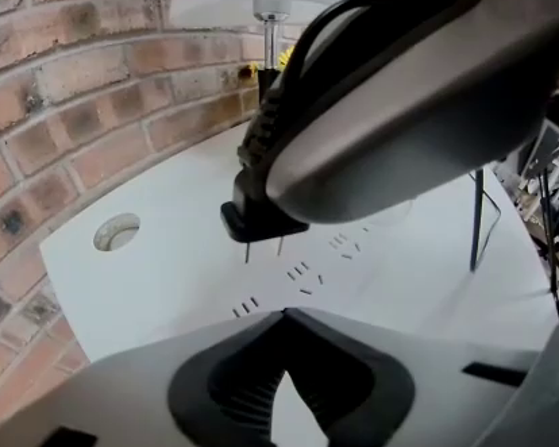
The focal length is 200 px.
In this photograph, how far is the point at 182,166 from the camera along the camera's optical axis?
29.3 cm

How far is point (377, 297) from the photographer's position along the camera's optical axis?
0.15 metres

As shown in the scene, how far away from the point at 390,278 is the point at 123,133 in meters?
0.37

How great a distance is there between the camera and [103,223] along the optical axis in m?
0.20

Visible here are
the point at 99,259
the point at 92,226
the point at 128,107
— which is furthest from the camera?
the point at 128,107

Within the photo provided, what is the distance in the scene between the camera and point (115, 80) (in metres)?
0.18

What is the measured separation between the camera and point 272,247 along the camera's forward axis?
0.19 meters

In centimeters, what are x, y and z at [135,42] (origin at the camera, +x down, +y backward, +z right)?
(-23.7, -17.6, -19.2)

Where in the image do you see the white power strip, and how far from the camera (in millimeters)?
(304,270), 173 millimeters

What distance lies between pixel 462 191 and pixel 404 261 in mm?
222

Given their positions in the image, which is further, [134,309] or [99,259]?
[99,259]

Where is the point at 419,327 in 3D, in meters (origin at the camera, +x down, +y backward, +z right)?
(0.084, -0.134, 0.109)

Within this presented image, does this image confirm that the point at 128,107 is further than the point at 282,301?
Yes

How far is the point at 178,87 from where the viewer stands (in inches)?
10.62

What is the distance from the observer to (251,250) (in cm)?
18.8

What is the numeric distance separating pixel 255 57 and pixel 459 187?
49.6cm

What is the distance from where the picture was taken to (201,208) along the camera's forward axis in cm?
22.7

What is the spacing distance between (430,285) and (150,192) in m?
0.34

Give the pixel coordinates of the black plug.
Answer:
(258, 224)
